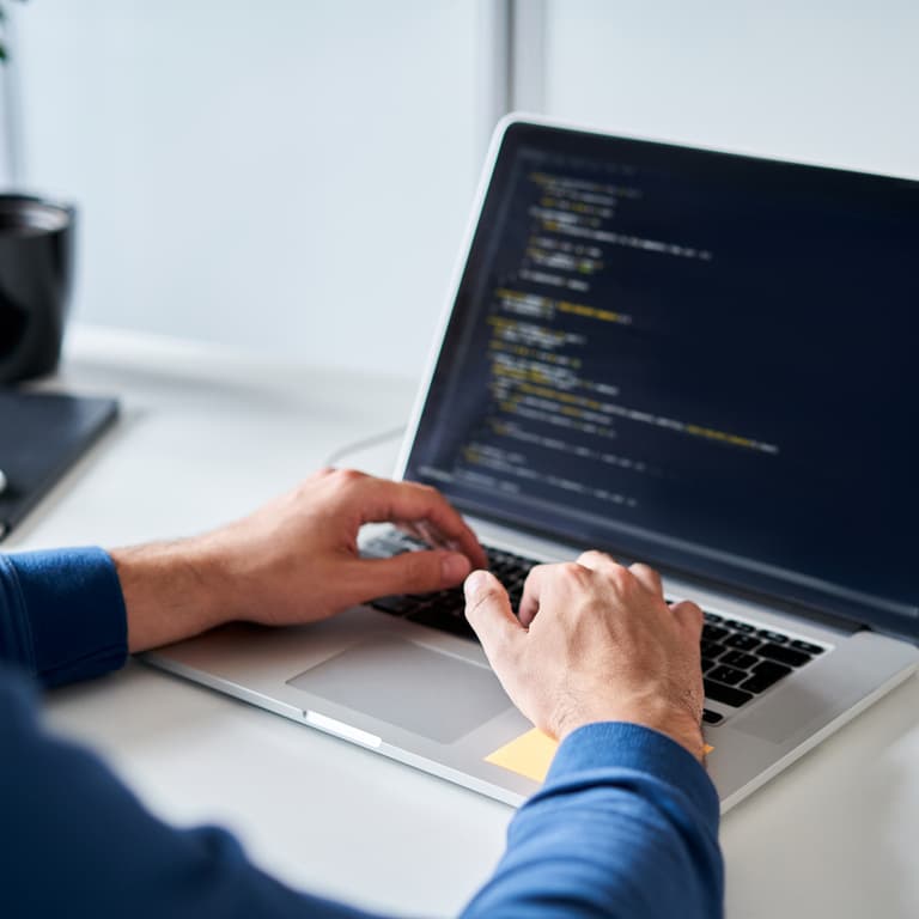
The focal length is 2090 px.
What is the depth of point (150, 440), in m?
1.453
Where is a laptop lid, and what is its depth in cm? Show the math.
Position in the image: (687, 367)
Endpoints: (472, 245), (917, 493)
Size in the image = sqrt((917 - 472)**2 + (493 - 245)**2) = 509 px
Actual size ~ 29.3 cm
Depth = focal length * actual size / size in the image = 2090 * 29.3 / 509 = 120.3 cm
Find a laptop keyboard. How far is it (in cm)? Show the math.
Position in the image: (722, 634)
Endpoints: (363, 552), (801, 667)
Size in the image = sqrt((801 - 363)**2 + (667 - 552)**2) = 453 px
Actual size ~ 24.4 cm
Depth = focal length * actual size / size in the image = 2090 * 24.4 / 453 = 112.6 cm
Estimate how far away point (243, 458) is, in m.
1.416
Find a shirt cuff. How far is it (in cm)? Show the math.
Position in the image: (636, 759)
Endpoints: (561, 743), (711, 780)
Size in the image = sqrt((711 - 561)**2 + (780 - 743)**2) = 154 px
Actual size ~ 6.9 cm
Depth = focal length * actual size / size in the image = 2090 * 6.9 / 154 = 93.6 cm
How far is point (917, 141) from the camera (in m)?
1.333
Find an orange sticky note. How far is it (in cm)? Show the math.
Position in the image: (527, 754)
Endpoints: (485, 760), (558, 748)
Size in the image = sqrt((558 - 485)**2 + (760 - 748)**2) = 74 px
Actual size ~ 3.6 cm
Depth = focal length * actual size / size in the image = 2090 * 3.6 / 74 = 101.7 cm
